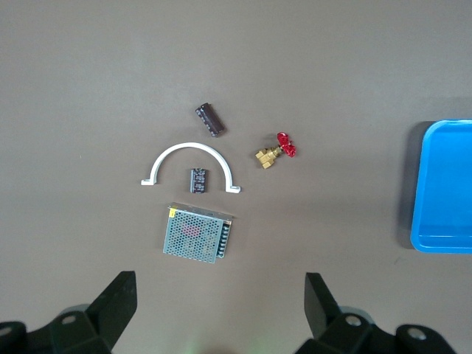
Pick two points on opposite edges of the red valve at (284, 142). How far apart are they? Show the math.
Actual span ≈ 4.9 cm
Opposite edges: (279, 133), (293, 156)
Span in pixels = sqrt((293 - 279)^2 + (156 - 133)^2) = 27 px
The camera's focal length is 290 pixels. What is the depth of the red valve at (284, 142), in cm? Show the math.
Depth = focal length * actual span / span in pixels = 290 * 4.9 / 27 = 52.6 cm
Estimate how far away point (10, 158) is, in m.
0.596
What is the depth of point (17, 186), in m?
0.608
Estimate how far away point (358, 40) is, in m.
0.527
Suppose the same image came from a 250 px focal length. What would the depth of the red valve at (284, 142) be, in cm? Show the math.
Depth = focal length * actual span / span in pixels = 250 * 4.9 / 27 = 45.4 cm
